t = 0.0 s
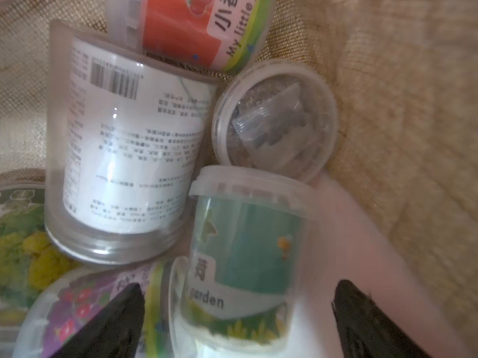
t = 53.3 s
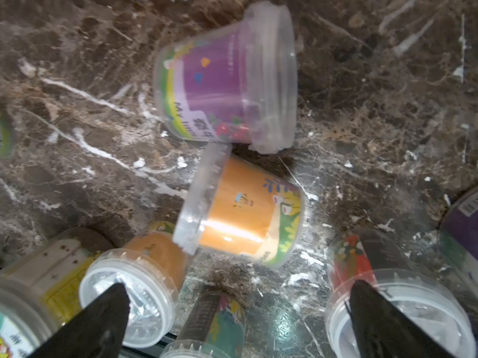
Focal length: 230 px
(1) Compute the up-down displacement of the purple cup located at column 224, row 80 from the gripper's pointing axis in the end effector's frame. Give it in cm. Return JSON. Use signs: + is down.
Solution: {"down_cm": -7.4}
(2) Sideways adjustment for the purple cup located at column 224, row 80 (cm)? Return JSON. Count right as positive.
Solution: {"right_cm": -0.8}
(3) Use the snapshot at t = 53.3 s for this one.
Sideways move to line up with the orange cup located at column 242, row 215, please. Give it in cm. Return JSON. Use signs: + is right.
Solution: {"right_cm": 0.1}
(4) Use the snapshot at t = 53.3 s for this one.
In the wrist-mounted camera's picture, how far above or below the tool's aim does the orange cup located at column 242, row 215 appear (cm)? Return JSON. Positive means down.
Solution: {"down_cm": -0.9}
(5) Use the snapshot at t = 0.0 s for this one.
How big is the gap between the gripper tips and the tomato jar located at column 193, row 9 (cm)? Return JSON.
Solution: {"answer_cm": 11.5}
